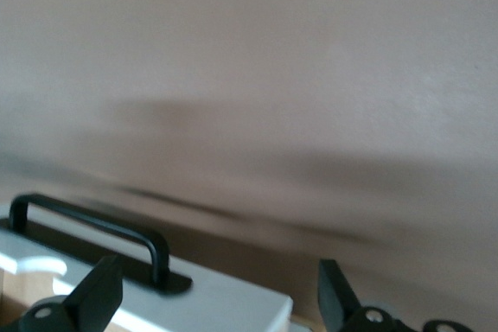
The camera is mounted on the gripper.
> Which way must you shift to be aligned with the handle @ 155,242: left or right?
Left
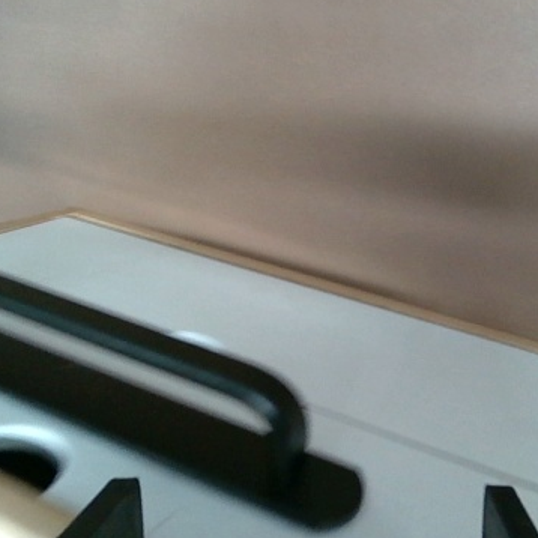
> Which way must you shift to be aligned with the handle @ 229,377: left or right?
Left
